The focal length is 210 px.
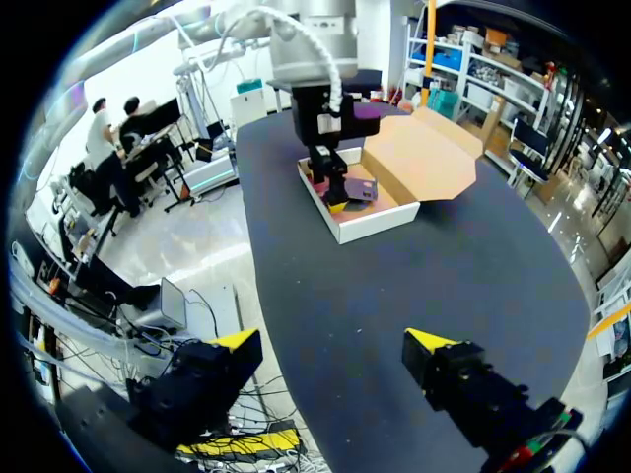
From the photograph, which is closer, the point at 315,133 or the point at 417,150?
the point at 315,133

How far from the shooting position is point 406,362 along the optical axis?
9.7 cm

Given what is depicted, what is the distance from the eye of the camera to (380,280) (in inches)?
10.75

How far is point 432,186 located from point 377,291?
0.19m

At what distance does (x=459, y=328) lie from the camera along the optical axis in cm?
22.5

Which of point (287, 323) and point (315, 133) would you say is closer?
point (315, 133)

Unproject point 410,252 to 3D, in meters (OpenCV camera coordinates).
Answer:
(0.122, 0.000, 0.296)

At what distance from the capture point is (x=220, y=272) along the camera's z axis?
1151 mm

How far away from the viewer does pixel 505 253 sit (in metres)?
0.29

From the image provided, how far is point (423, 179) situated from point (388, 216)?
0.10 m

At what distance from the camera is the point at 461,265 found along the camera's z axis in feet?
0.92

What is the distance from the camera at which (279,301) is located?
10.28 inches

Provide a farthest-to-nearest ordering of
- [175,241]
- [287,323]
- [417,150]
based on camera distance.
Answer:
[175,241]
[417,150]
[287,323]

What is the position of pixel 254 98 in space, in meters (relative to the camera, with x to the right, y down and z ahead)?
(-1.010, -2.093, 2.073)

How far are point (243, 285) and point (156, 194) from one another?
6.498ft

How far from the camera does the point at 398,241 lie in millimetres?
309

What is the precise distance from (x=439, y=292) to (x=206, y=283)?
1255 millimetres

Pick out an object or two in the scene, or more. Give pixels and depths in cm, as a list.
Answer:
- box (380, 218): 29.2 cm
